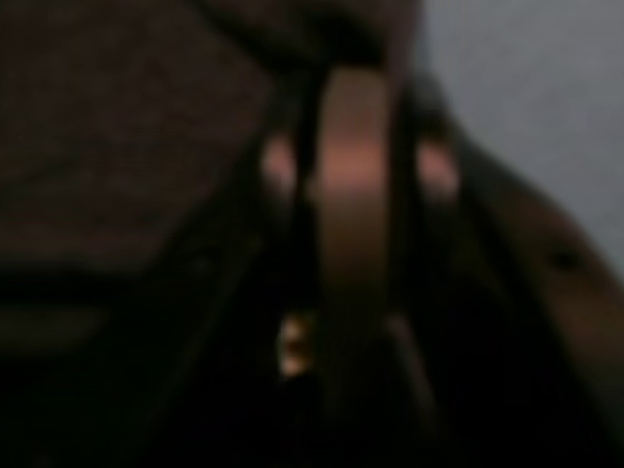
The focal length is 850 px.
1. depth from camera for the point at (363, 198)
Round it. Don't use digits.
Ten centimetres.
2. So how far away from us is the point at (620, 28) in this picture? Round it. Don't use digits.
Seventeen centimetres.
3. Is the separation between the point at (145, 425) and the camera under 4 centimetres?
No.
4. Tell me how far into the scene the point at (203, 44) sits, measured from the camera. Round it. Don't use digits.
Eighteen centimetres.
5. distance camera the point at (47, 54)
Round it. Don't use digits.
Nineteen centimetres.
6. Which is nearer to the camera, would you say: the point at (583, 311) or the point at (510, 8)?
The point at (583, 311).
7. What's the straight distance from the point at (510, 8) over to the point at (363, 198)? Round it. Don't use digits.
Ten centimetres.
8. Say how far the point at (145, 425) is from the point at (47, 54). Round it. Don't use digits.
Fourteen centimetres.
